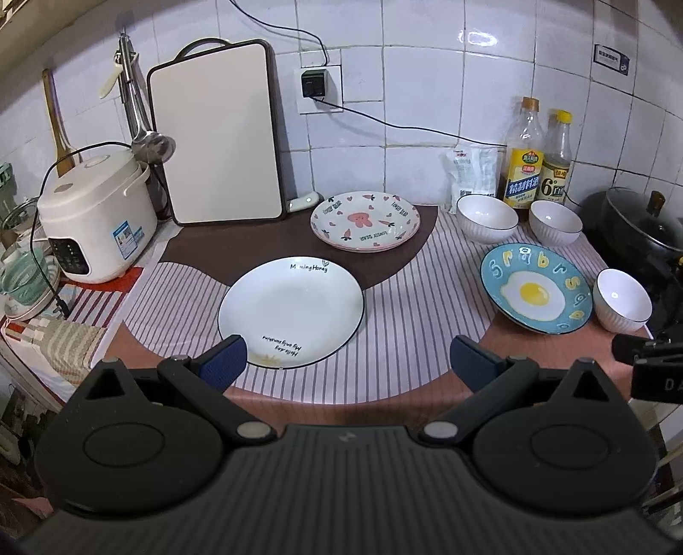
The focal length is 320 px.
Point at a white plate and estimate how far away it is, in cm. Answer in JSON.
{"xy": [295, 309], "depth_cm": 45.1}
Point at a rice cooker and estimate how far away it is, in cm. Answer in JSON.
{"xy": [98, 218], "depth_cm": 44.1}
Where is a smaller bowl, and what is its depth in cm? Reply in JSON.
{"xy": [496, 216], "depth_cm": 55.6}
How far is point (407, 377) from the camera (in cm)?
36.2
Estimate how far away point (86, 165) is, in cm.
48.9
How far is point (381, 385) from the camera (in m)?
0.356
